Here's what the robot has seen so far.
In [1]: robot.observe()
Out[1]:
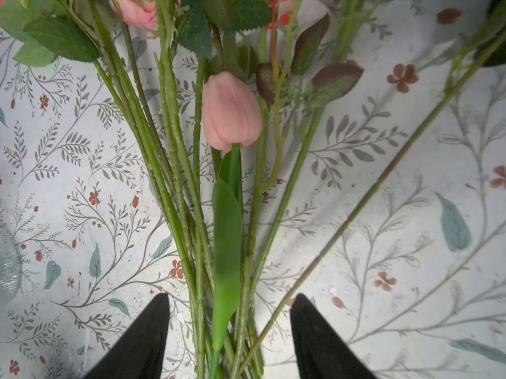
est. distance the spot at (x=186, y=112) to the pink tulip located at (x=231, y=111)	7.5 centimetres
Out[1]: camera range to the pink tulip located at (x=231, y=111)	11.4 centimetres
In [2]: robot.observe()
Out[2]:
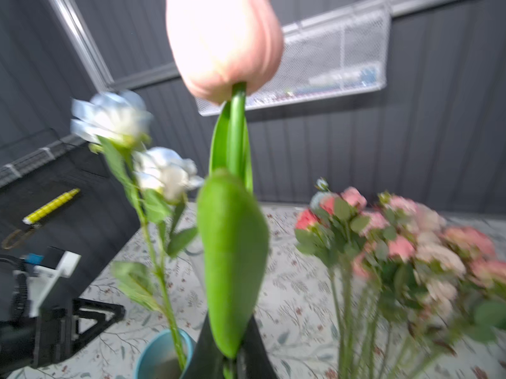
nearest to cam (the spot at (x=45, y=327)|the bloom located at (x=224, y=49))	the bloom located at (x=224, y=49)
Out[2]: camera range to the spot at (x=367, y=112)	53.4 centimetres
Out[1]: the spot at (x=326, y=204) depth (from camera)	15.6 centimetres
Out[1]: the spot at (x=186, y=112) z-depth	17.1 centimetres
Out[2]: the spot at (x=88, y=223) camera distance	67.3 centimetres
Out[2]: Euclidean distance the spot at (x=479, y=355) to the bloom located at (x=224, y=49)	55.8 centimetres
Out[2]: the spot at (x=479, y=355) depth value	38.1 centimetres
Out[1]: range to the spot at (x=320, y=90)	11.9 centimetres
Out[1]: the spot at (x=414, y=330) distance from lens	15.0 centimetres
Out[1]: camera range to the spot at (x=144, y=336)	6.7 centimetres
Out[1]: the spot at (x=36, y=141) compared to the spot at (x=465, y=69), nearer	the spot at (x=465, y=69)
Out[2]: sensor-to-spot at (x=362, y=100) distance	52.2 centimetres
